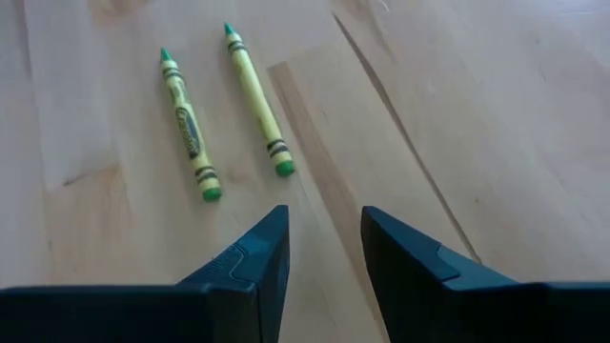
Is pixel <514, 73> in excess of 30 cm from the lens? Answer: no
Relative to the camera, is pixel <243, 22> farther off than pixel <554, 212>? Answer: yes
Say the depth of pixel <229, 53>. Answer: about 16.5 cm
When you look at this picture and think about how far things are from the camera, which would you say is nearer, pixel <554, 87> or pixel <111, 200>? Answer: pixel <554, 87>
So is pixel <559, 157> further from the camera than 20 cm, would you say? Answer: no
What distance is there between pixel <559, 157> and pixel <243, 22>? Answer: about 16.3 cm
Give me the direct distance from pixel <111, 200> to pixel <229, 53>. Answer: about 9.5 cm
